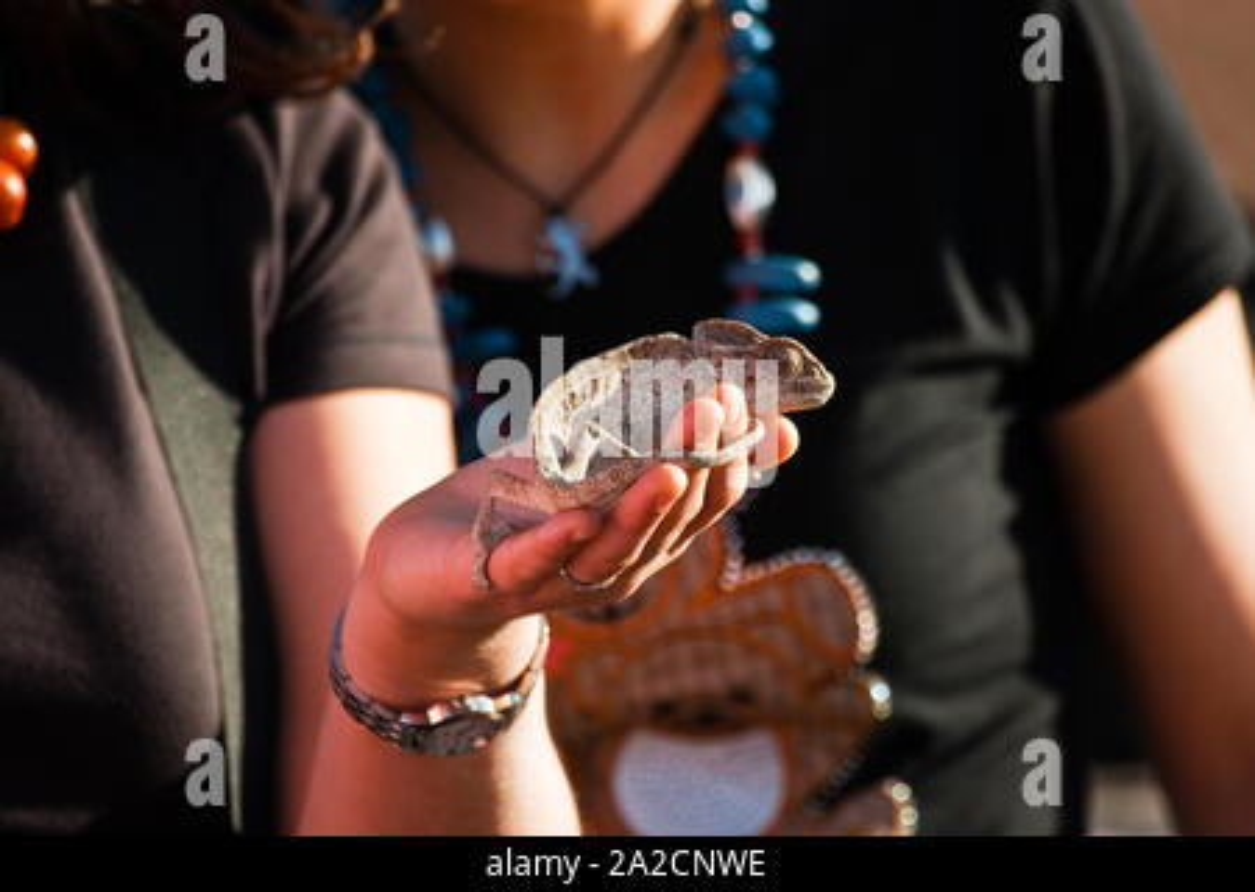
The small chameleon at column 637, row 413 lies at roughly 74.0 centimetres from the camera.
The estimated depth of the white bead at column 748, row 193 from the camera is 105.5 centimetres.
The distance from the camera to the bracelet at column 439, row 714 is 84.6 centimetres.
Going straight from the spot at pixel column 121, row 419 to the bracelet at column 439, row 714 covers 15.0 centimetres.
